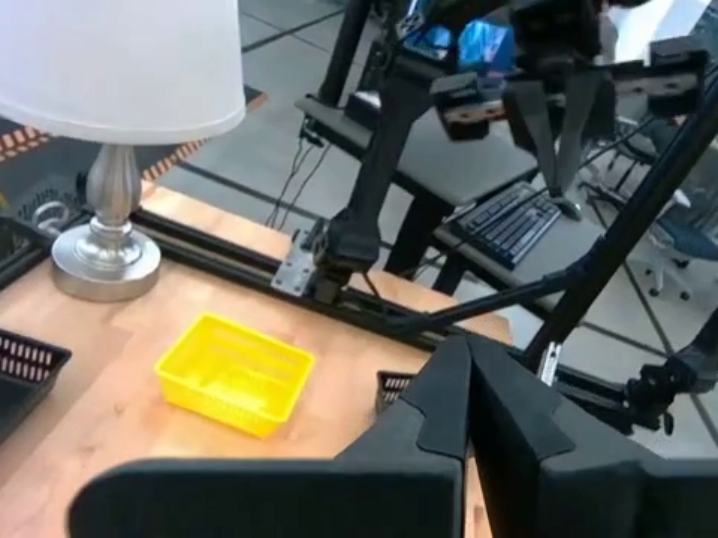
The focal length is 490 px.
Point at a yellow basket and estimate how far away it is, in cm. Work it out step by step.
Pixel: (232, 374)
Endpoints: (212, 419), (248, 329)
Span in the image = √((248 - 212)² + (419 - 329)²) = 97 px
Actual span ≈ 11.5 cm
Depth = focal length × actual span / span in the image = 490 × 11.5 / 97 = 58.1 cm
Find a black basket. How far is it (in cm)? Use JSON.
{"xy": [0, 366], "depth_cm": 49.2}
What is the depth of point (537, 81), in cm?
31.3
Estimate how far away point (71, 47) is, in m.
0.411
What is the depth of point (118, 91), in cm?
43.3
